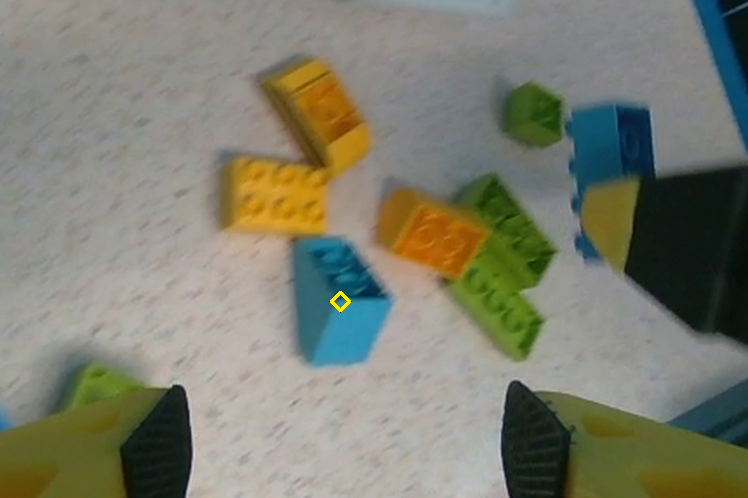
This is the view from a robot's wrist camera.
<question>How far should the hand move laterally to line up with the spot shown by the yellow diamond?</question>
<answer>Left 0.4 centimeters</answer>
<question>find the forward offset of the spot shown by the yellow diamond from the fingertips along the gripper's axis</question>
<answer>Around 17.1 centimeters</answer>
